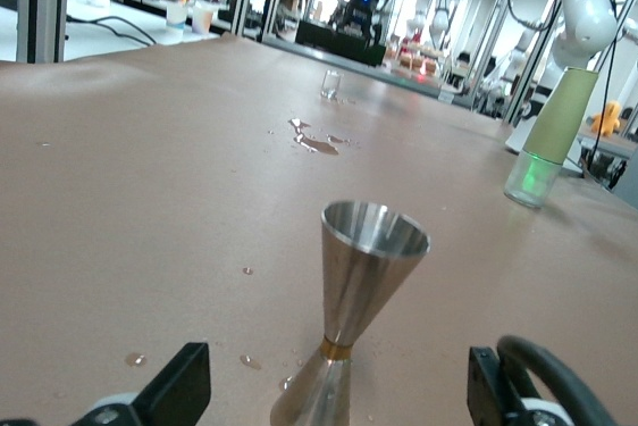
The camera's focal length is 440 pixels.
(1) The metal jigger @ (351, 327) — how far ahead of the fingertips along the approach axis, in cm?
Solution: 2.4 cm
